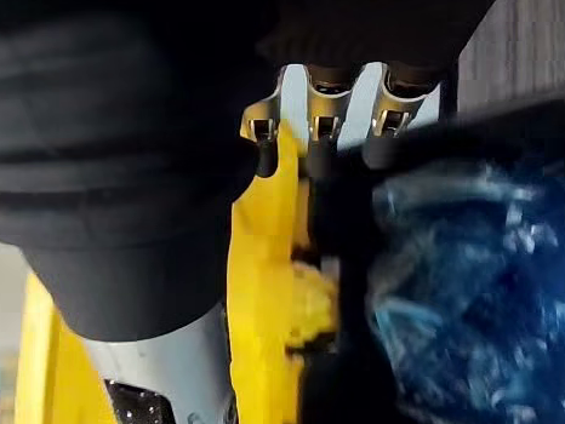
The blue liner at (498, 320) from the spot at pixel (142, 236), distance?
Close to 423 mm.
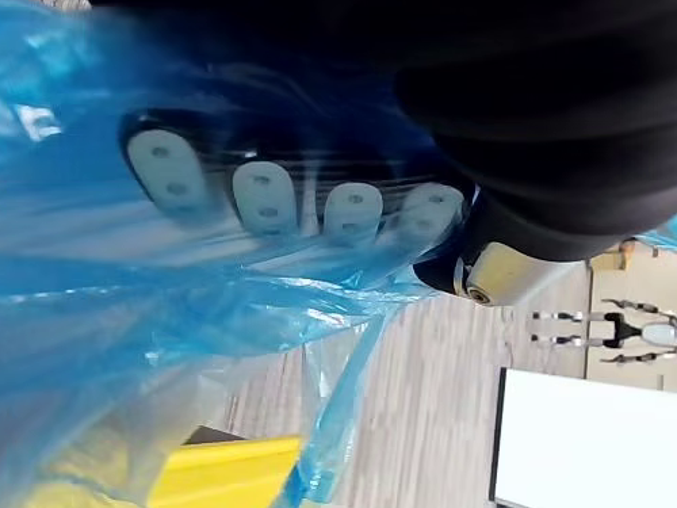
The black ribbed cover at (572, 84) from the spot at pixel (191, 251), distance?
Close to 91 mm.
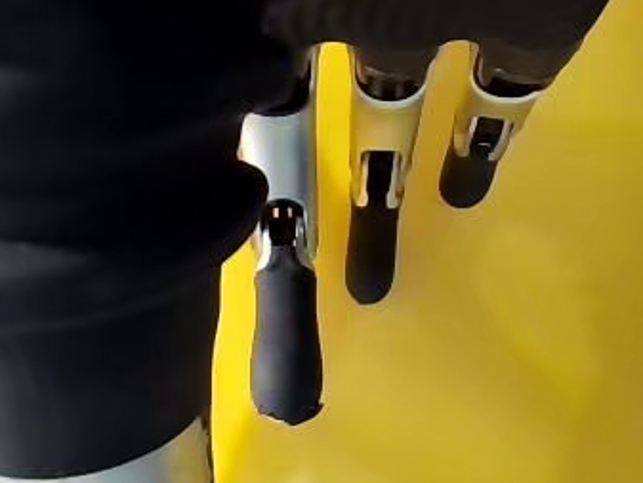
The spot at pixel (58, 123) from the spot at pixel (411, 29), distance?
Close to 49 mm.
